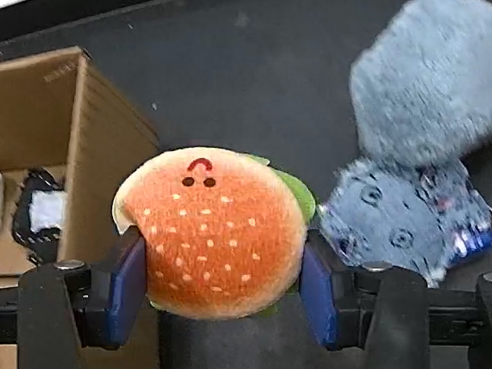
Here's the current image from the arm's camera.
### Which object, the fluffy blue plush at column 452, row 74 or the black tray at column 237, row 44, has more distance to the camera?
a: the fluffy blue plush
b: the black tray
b

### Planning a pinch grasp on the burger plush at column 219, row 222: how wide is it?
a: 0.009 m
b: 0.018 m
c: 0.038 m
c

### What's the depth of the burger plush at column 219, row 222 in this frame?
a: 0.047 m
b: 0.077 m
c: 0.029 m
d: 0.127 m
d

